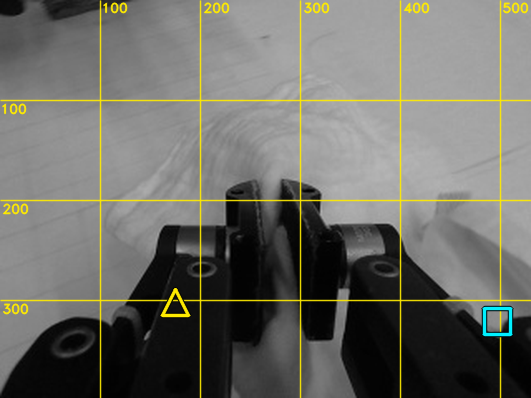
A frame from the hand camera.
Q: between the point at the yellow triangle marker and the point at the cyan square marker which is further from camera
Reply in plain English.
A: Of the point at the yellow triangle marker and the point at the cyan square marker, the one farther from the camera is the point at the cyan square marker.
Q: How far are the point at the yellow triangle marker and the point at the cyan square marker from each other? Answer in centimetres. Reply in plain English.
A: The point at the cyan square marker lies at a distance from the point at the yellow triangle marker of about 15.1 centimeters.
